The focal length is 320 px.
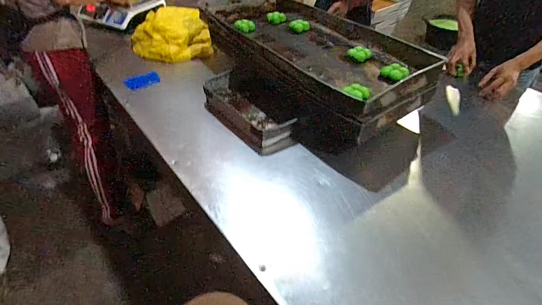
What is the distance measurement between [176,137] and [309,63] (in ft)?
1.608

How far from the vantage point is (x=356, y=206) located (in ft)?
2.569

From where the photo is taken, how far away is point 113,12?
65.72 inches

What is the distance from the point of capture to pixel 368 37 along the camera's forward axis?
3.951 ft

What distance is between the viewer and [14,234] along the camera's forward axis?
1.666m

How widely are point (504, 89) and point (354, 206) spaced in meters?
0.778

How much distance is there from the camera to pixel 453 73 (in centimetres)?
128.0

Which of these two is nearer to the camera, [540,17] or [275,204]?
[275,204]

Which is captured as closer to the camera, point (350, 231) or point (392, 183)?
point (350, 231)

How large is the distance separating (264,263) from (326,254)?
13.8 centimetres

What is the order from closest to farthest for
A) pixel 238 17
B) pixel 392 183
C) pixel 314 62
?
1. pixel 392 183
2. pixel 314 62
3. pixel 238 17

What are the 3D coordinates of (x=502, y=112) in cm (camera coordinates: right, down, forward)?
(80.6, -13.9, 109.8)

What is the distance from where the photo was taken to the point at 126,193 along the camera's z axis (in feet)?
5.252

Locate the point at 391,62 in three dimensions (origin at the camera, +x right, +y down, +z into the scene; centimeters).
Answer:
(39.7, -29.6, 103.8)

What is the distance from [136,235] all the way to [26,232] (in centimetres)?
60.2

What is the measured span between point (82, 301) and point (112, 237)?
31.8cm

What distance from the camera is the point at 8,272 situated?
1.546m

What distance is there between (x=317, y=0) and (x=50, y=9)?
124.6cm

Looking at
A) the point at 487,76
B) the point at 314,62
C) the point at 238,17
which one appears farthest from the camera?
the point at 238,17

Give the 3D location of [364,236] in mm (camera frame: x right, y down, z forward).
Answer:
(215, 192, 722)

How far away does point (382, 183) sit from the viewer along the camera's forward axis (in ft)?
2.729

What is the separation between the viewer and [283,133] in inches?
37.76

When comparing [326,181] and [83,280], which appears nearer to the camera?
[326,181]
